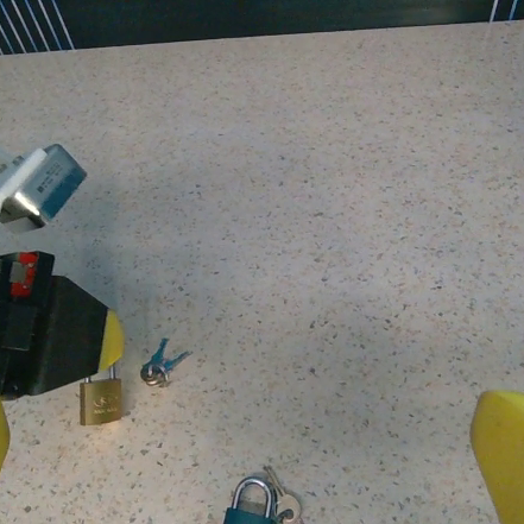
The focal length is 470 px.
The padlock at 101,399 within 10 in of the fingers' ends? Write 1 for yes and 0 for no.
1
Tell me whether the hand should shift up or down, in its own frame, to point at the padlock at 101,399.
down
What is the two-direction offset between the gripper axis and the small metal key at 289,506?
right 1.1 in and down 6.1 in
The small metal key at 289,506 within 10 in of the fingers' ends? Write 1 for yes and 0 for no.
1
